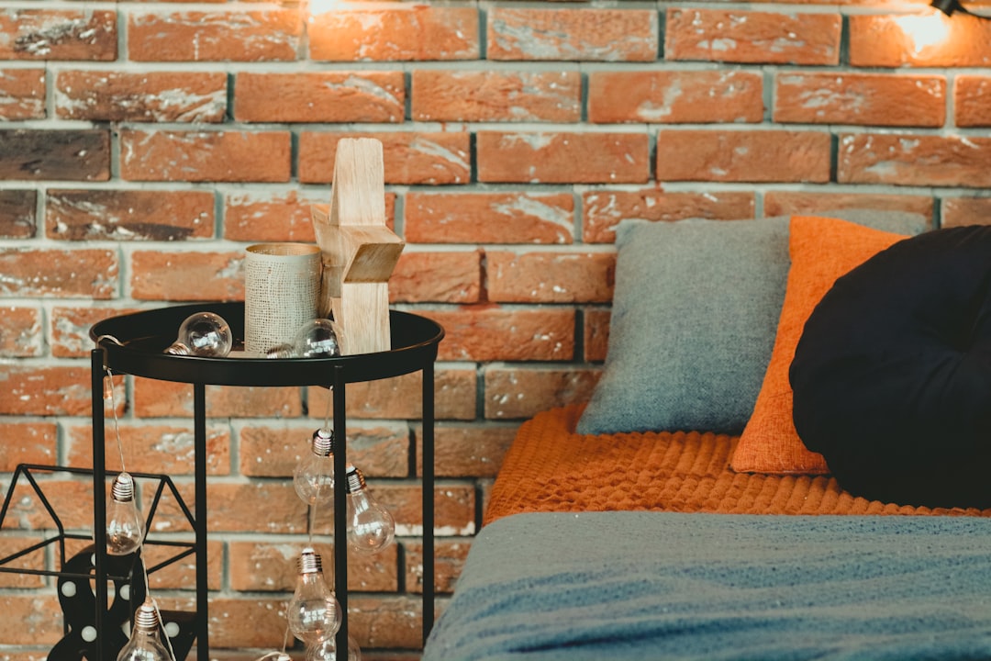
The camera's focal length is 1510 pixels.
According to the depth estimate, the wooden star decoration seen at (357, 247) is 1.6 m from the camera.
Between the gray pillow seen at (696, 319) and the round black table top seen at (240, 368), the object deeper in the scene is the gray pillow.
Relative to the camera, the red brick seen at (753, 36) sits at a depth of 2.1 m.
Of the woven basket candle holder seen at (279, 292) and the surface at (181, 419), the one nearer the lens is the woven basket candle holder seen at (279, 292).
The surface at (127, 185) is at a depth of 2.1 m.
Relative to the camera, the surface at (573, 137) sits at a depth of 2.1 m.
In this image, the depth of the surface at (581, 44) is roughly 2.1 m.
